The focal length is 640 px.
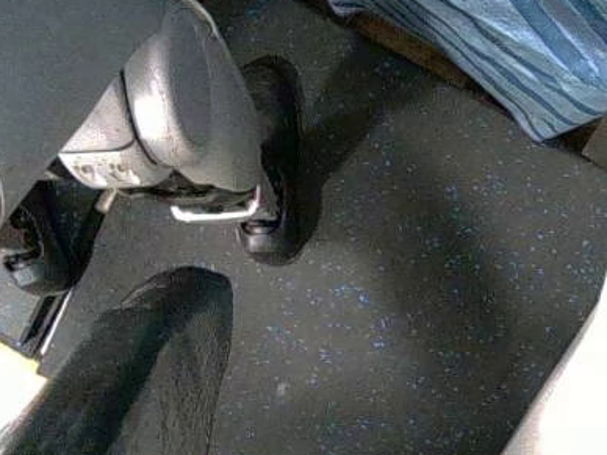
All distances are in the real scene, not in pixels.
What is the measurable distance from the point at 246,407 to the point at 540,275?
0.337 m

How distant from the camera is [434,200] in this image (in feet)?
2.016

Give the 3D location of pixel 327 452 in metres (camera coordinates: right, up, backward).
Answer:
(0.028, -0.241, -0.670)

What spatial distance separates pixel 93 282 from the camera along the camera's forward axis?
694mm

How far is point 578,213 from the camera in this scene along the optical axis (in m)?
0.589

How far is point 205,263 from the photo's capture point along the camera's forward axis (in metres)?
0.667

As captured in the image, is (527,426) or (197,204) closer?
(197,204)

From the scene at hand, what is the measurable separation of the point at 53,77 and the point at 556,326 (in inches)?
21.86

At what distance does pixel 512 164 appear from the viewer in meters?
0.595

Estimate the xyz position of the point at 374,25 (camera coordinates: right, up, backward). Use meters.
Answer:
(0.076, 0.211, -0.659)

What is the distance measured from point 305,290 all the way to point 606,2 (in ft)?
1.432

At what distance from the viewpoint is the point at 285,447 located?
0.677m

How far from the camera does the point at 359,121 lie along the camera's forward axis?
620 millimetres

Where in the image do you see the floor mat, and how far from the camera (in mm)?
[401, 283], 631 mm

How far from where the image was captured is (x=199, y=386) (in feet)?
0.267

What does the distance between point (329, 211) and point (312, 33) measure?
0.573 ft

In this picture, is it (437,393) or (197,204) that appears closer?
(197,204)
